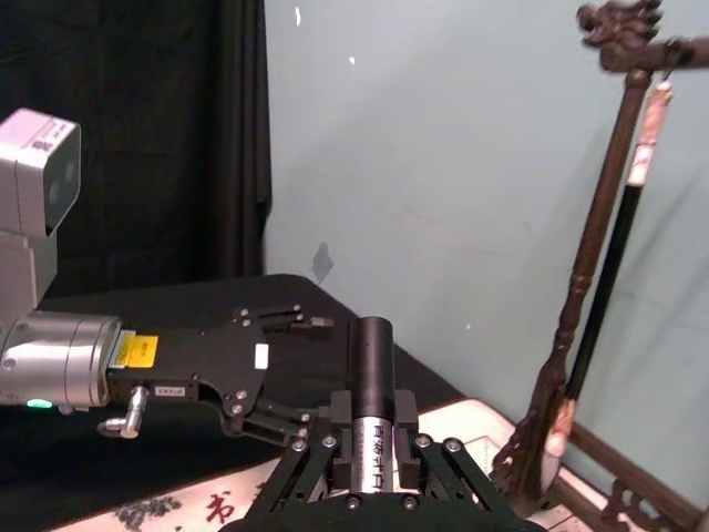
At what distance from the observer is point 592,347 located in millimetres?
259

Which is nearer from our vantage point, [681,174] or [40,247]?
[40,247]

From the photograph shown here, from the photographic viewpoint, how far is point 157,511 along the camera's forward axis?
32.0 cm

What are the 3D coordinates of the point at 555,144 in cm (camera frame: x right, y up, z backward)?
(18.6, 11.1, -39.6)

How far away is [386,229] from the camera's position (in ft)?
2.015

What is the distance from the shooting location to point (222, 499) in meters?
0.336

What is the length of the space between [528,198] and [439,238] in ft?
0.426

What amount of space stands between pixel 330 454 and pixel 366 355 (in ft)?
0.133

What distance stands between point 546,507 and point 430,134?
0.400 m

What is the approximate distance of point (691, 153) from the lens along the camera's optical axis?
0.312 metres

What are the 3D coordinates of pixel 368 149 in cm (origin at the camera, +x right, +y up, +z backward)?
(2.4, 16.9, -63.1)

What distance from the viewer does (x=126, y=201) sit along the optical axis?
2.846 ft

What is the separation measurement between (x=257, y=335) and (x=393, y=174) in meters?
0.356

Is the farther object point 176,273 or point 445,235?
point 176,273

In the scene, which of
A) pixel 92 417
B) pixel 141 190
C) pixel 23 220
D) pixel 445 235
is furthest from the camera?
pixel 141 190

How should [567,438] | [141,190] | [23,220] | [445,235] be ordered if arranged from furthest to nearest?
1. [141,190]
2. [445,235]
3. [567,438]
4. [23,220]

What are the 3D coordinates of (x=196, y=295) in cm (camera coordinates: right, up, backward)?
(-24.2, -4.6, -67.9)

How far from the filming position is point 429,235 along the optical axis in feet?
1.781

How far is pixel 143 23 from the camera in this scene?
2.594 feet

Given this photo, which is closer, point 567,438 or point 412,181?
point 567,438

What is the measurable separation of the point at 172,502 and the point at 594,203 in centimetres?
36.4

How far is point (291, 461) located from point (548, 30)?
424 millimetres

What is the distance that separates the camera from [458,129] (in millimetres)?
490
